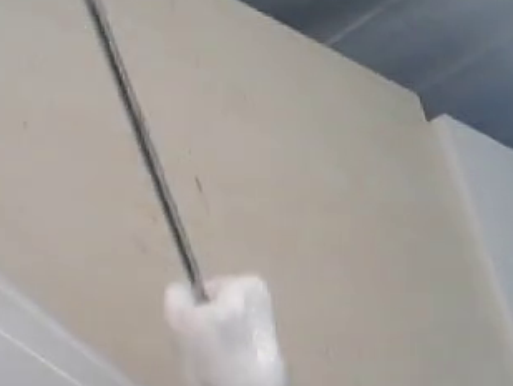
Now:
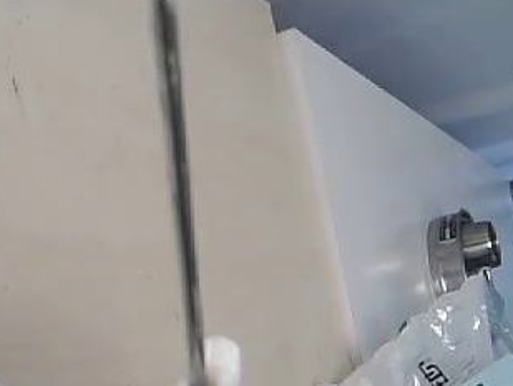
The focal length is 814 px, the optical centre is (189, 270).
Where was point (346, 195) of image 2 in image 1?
out of view
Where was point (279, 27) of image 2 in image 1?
[430, 115]
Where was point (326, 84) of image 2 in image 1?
[484, 166]
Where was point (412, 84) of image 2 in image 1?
out of view
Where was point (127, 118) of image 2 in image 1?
[296, 209]
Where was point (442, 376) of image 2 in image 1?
out of view
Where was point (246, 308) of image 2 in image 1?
[425, 381]
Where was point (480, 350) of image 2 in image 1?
out of view
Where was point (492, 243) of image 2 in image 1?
out of view
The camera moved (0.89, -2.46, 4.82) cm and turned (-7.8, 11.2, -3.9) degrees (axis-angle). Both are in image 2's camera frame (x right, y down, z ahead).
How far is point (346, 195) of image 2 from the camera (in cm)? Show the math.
Same point in image 1: out of view, so can't triangulate
Depth ≈ 91.7 cm
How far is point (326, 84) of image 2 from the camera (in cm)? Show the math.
Same point in image 1: (484, 166)
Lens distortion: small
Corrected for the turn = (484, 166) rotated by (7.8, -11.2, 3.9) degrees = (329, 73)
Shift in y = 73 - 84 = -11 px
Pixels from centre = 73 - 270 = -197 px
Depth = (focal length × move down - pixels from centre × move ahead) / shift = (814 × (-2.46) - (-197) × 4.82) / (-11) = (-2002.44 - (-949.54)) / (-11) = -1052.9 / (-11) = 95.7 cm
